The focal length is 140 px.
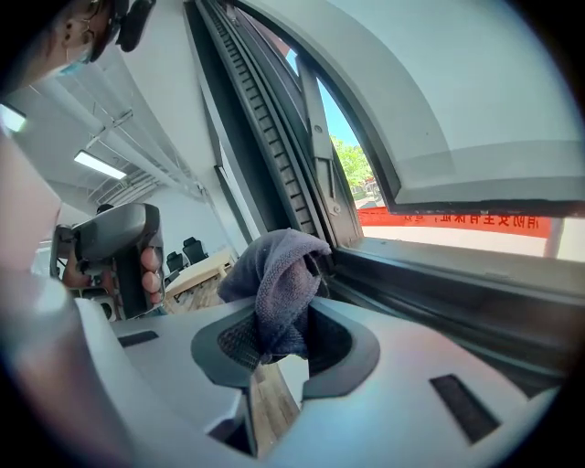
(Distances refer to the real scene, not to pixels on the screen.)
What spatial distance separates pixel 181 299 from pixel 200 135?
287.3 cm

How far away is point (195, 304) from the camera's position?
186.8 cm

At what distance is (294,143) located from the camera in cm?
13.3

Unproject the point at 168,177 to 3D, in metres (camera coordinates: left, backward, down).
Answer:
(1.573, -1.355, -0.664)

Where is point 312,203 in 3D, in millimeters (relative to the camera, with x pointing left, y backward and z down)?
(-22, -150, -29)

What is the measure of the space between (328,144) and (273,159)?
7.8 cm

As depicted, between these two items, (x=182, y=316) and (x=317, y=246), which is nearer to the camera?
(x=182, y=316)

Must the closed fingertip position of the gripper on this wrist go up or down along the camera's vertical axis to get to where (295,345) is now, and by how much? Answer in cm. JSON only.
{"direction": "down", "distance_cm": 2.3}

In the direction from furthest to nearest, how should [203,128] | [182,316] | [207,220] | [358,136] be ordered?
[207,220] → [203,128] → [358,136] → [182,316]

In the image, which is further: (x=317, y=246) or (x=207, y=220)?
(x=207, y=220)

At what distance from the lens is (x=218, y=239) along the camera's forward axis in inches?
111.86

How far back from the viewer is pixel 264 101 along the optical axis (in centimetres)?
11.3

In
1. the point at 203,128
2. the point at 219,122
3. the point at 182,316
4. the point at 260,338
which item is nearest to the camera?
the point at 182,316

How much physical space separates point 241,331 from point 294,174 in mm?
140

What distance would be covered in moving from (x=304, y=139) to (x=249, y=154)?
68 millimetres

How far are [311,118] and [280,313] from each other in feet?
0.676

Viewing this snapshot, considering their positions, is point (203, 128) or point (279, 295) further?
point (203, 128)

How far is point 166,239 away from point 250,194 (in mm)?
3604

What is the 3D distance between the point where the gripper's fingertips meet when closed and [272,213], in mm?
91

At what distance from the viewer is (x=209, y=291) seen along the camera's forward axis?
2.249 meters

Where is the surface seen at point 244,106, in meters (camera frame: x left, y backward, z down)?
(0.052, -0.118, -0.136)

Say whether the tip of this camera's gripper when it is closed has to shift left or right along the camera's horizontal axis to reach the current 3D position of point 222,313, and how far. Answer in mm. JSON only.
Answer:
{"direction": "left", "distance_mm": 33}

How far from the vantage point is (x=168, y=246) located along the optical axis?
98.35 inches

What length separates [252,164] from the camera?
0.144 m

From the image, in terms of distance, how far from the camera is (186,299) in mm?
2102

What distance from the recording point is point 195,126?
2.371 ft

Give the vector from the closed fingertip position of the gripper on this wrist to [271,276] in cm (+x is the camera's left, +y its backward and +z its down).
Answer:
(0.6, 2.5, -2.4)
